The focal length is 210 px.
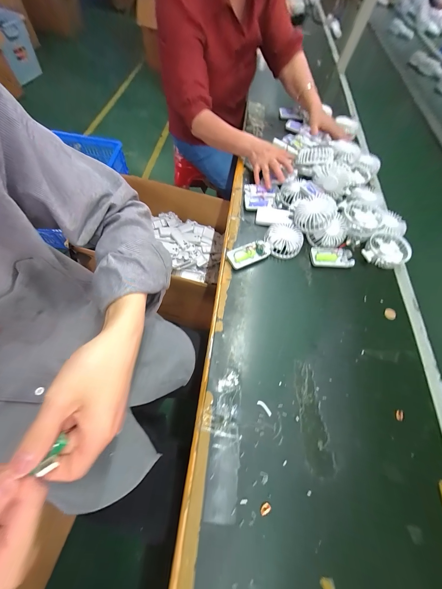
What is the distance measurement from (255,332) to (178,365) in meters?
0.20

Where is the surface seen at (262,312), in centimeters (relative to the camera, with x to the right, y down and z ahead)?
(8.4, 3.6, 42.7)

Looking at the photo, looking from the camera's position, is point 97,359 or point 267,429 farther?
point 267,429

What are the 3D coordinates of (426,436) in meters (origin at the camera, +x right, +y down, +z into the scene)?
(0.338, 0.234, 0.353)

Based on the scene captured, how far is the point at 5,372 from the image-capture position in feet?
0.88

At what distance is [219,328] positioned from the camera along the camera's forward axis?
40.9cm

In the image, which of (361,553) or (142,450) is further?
(142,450)

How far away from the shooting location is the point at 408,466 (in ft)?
1.10

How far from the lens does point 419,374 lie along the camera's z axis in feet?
1.29

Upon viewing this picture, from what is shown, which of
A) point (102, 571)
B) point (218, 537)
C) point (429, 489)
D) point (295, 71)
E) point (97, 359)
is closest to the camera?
point (97, 359)

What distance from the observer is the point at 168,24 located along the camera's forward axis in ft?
1.78

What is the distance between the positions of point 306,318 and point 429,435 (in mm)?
264

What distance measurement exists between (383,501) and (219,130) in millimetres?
845

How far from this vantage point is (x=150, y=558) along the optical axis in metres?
0.74

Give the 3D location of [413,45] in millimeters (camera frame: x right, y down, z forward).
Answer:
(1313, -1700, 1462)

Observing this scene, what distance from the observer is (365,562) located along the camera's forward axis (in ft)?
0.93

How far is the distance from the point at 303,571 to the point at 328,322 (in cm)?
35.2

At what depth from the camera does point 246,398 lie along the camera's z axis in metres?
0.36

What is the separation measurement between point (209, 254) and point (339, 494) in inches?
30.08

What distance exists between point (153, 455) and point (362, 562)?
0.35 meters

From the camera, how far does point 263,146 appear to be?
559 mm

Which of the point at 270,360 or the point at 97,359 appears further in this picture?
the point at 270,360

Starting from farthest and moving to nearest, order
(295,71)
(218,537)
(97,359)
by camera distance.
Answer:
(295,71)
(218,537)
(97,359)
